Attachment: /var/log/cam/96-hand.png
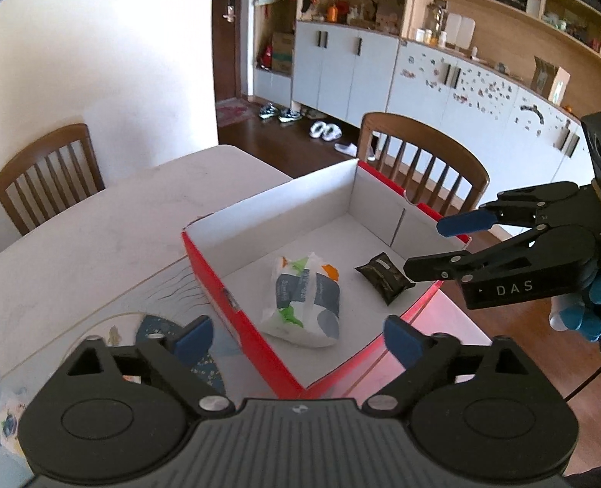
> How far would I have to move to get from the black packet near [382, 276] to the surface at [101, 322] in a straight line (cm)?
Roughly 38.6 centimetres in a straight line.
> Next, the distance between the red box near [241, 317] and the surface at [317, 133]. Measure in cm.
Around 224.0 centimetres.
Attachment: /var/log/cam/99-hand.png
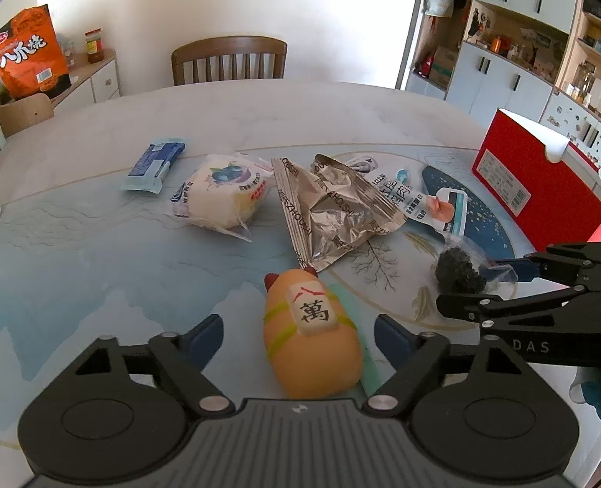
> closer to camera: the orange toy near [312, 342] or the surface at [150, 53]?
Should be the orange toy near [312, 342].
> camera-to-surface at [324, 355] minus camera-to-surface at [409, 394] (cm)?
Just about 6.4 centimetres.
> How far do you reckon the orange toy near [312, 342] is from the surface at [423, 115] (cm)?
They're about 54.2 centimetres apart.
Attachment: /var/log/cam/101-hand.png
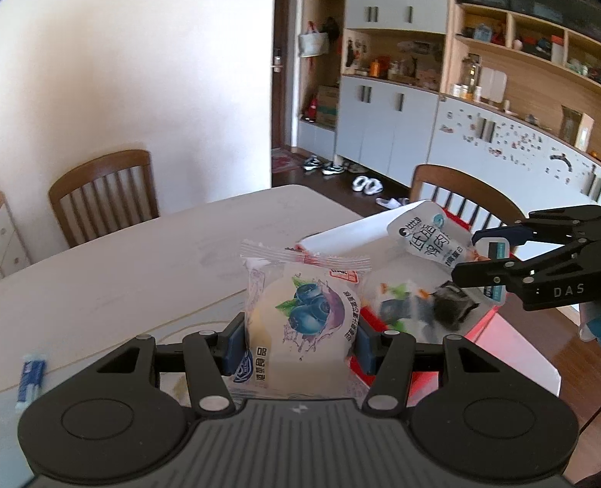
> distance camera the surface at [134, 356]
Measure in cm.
Looks like 8.1 centimetres.
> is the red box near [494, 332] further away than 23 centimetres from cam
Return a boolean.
True
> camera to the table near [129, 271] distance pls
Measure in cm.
Roughly 44.1 centimetres.
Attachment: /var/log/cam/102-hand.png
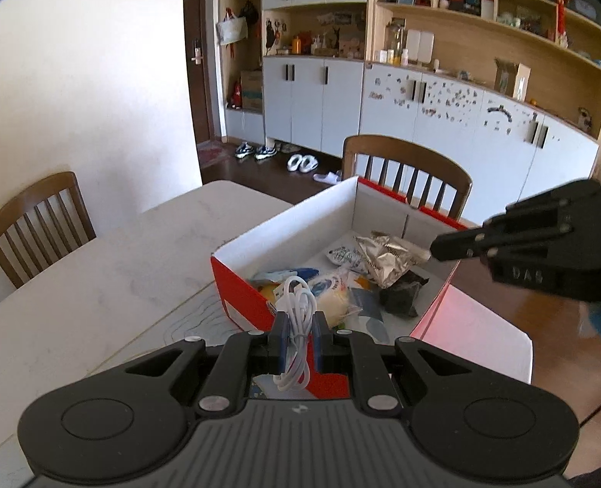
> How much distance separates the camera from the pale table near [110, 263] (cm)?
That's 43.3 centimetres.
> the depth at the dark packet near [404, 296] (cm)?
Roughly 34.3 centimetres from the viewpoint.
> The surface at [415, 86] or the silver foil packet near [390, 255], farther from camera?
The surface at [415, 86] sits farther back.
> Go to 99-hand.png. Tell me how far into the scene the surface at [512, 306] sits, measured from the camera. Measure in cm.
Looks like 12.2 centimetres.
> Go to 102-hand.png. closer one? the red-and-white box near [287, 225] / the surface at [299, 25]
the red-and-white box near [287, 225]
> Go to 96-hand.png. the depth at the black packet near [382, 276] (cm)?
Its depth is about 36.4 centimetres.
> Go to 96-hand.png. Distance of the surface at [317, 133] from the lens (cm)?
I'd estimate 224.4 centimetres.
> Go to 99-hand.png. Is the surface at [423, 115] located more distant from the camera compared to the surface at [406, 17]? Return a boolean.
False
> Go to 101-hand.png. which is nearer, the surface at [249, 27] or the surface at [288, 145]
The nearer one is the surface at [249, 27].
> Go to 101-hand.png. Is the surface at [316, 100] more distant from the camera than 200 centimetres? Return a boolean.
True
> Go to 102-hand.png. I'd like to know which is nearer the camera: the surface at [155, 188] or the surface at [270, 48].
It's the surface at [155, 188].
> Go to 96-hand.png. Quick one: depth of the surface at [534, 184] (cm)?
Around 124.9 centimetres.
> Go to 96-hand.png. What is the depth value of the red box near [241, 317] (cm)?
23.2 centimetres, roughly.
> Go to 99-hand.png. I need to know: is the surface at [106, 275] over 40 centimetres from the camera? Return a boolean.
False
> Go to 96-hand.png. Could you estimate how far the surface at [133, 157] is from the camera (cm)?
About 107.2 centimetres.
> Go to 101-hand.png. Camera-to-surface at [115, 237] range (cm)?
51.3 centimetres.
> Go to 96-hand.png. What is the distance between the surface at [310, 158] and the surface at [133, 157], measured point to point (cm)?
~129.0 centimetres
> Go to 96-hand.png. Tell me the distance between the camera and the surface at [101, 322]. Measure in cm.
Somewhere near 31.3 centimetres.
